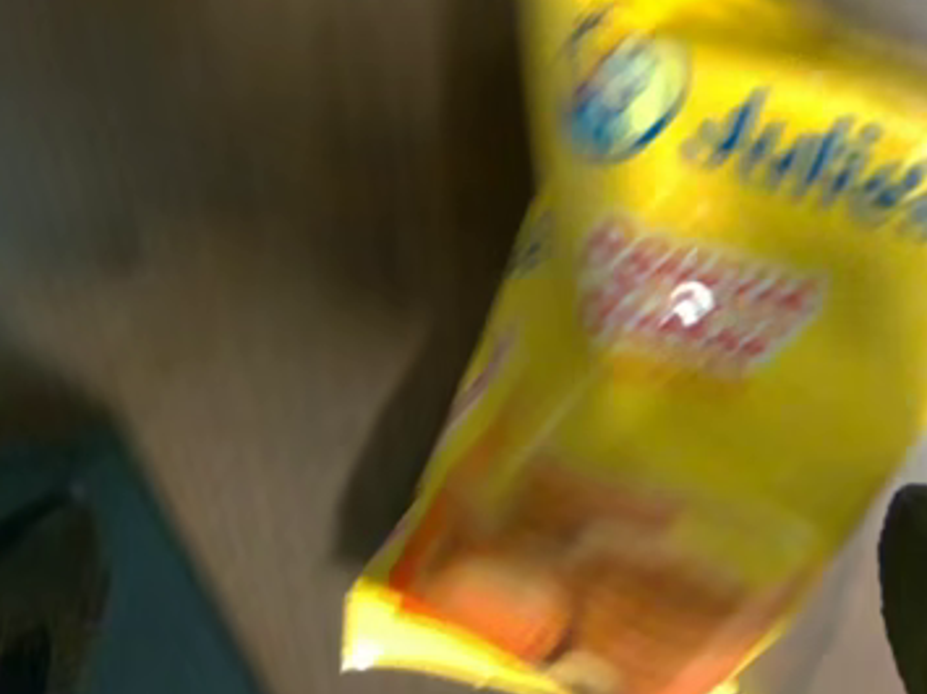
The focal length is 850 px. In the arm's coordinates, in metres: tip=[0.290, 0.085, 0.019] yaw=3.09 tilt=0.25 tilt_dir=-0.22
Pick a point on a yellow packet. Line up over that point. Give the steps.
Yellow packet: pixel (805, 199)
Spot straight below the gripper: (487, 530)
Offset right in the image: about 0.030 m
Offset up in the image: about 0.043 m
Image right, in the arm's axes = (cos(yaw), sin(yaw)) = (cos(3.09), sin(3.09)) = (-0.999, 0.052)
Image up, in the arm's axes = (-sin(yaw), cos(yaw)) = (-0.052, -0.999)
Move = offset right * image right + offset up * image up = 0.030 * (-0.999, 0.052) + 0.043 * (-0.052, -0.999) = (-0.032, -0.041) m
New position = tip + move = (0.290, 0.085) + (-0.032, -0.041) = (0.258, 0.044) m
Distance to move = sqrt((-0.032)^2 + (-0.041)^2) = 0.052 m
Lined up already (within 0.02 m)? 0.052 >= 0.02, so no
